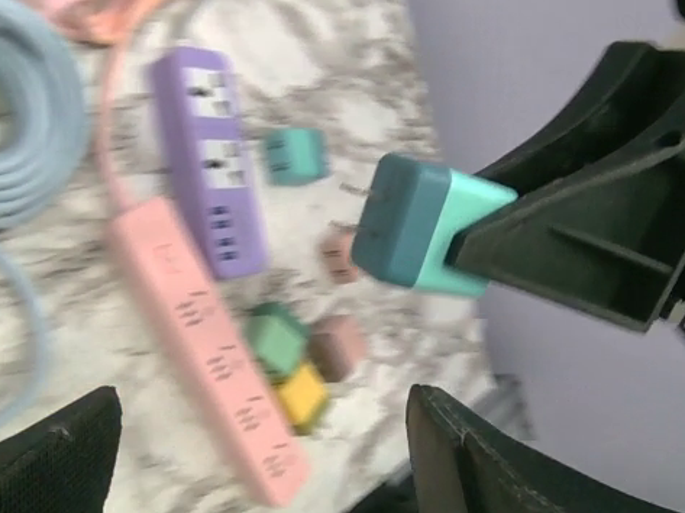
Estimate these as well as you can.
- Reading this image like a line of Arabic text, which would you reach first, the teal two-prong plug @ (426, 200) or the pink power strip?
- the teal two-prong plug
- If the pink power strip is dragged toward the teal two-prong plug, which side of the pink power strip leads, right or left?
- right
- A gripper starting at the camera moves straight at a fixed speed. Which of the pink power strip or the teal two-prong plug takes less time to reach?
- the teal two-prong plug
